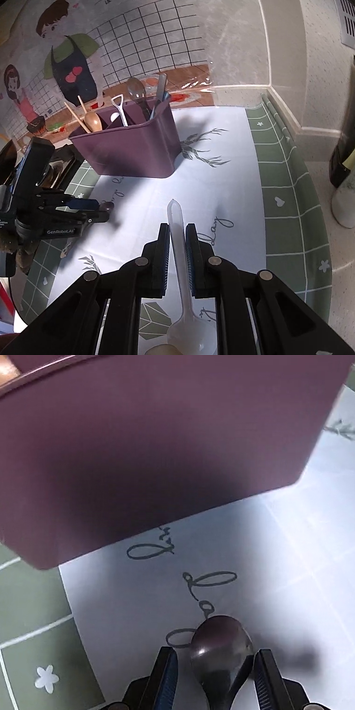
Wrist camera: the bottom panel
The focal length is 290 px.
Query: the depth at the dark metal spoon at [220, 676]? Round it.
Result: 11 cm
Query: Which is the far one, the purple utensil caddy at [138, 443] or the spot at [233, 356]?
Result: The purple utensil caddy at [138, 443]
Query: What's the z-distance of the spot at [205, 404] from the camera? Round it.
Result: 10 cm
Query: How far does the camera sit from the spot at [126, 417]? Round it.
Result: 9 cm
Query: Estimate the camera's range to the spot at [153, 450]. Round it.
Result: 11 cm
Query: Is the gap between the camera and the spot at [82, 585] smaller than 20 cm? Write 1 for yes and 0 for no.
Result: 1
